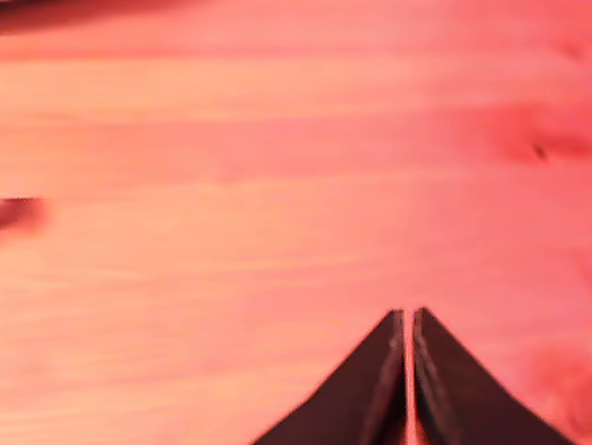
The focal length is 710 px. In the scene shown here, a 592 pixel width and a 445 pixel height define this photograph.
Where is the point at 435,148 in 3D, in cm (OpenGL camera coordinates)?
(6.4, 3.4, -32.3)

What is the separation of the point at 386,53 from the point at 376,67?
0.051ft

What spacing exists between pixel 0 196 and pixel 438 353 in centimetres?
23.2

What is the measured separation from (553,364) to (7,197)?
0.704ft

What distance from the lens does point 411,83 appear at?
0.358m

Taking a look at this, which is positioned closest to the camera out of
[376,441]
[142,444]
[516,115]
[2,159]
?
[376,441]

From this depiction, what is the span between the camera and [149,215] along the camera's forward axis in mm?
290

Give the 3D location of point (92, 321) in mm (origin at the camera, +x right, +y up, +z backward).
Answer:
(-68, -33, -254)

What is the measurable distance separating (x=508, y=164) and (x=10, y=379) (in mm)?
213

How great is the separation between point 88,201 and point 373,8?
205 millimetres

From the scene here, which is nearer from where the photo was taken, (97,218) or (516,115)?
(97,218)

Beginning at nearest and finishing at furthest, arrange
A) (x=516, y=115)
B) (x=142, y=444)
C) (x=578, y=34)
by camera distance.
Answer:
(x=142, y=444)
(x=516, y=115)
(x=578, y=34)

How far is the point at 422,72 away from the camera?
0.365 meters

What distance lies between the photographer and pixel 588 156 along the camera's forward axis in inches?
12.69

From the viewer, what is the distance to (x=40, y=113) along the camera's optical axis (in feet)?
1.085

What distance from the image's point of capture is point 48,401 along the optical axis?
234 millimetres

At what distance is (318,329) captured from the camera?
0.832ft

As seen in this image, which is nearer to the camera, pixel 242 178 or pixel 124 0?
pixel 242 178

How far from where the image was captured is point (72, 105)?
13.23 inches

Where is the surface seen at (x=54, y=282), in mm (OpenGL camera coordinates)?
(-84, -20, -266)

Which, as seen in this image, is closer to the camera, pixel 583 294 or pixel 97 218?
pixel 583 294

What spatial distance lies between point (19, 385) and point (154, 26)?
0.213m

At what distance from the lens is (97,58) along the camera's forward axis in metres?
0.363
